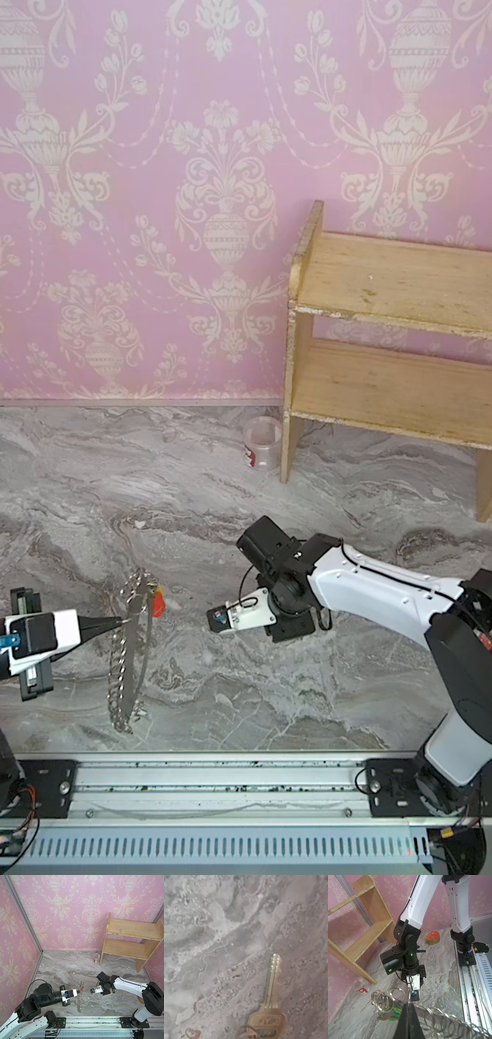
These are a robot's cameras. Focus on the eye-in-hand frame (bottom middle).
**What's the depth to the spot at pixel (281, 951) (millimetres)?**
116

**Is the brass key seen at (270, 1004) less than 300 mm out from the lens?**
Yes

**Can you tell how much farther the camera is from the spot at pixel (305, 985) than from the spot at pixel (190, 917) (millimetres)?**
24

